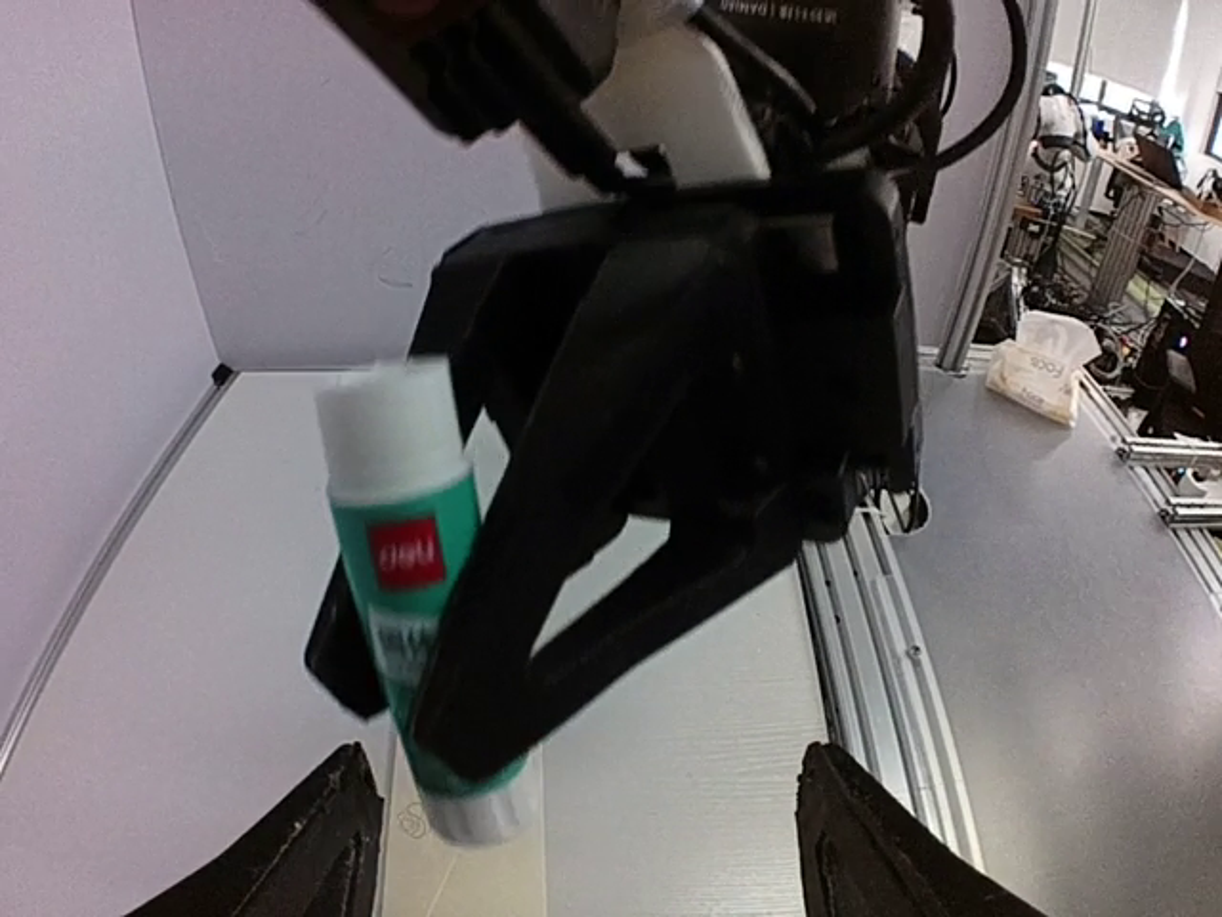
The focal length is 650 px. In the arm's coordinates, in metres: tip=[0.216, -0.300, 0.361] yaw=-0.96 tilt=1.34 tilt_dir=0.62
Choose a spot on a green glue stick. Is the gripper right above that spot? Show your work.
Green glue stick: pixel (411, 575)
Spot straight below the gripper: below the picture
Gap right in the picture ≈ -0.022 m
Gap up in the picture ≈ 0.009 m
Picture right, in the arm's axes = (cos(yaw), sin(yaw)) = (cos(-0.96), sin(-0.96)) = (0.574, -0.819)
Picture up, in the arm's axes = (-sin(yaw), cos(yaw)) = (0.819, 0.574)
Move = gap right × picture right + gap up × picture up = -0.022 × (0.574, -0.819) + 0.009 × (0.819, 0.574) = (-0.005, 0.023) m
Goal = tip + move = (0.216, -0.300) + (-0.005, 0.023) = (0.211, -0.277) m
Length of the move = √((-0.005)² + 0.023²) = 0.024 m
Lined up (within 0.02 m)? 0.024 ≥ 0.02, so no
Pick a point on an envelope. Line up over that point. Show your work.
Envelope: pixel (449, 885)
Spot straight below the gripper: below the picture
Gap right in the picture ≈ -0.103 m
Gap up in the picture ≈ 0.059 m
Picture right, in the arm's axes = (cos(yaw), sin(yaw)) = (cos(-0.96), sin(-0.96)) = (0.574, -0.819)
Picture up, in the arm's axes = (-sin(yaw), cos(yaw)) = (0.819, 0.574)
Move = gap right × picture right + gap up × picture up = -0.103 × (0.574, -0.819) + 0.059 × (0.819, 0.574) = (-0.011, 0.118) m
Goal = tip + move = (0.216, -0.300) + (-0.011, 0.118) = (0.205, -0.182) m
Length of the move = √((-0.011)² + 0.118²) = 0.119 m
Lined up already (within 0.02 m)? 0.119 ≥ 0.02, so no
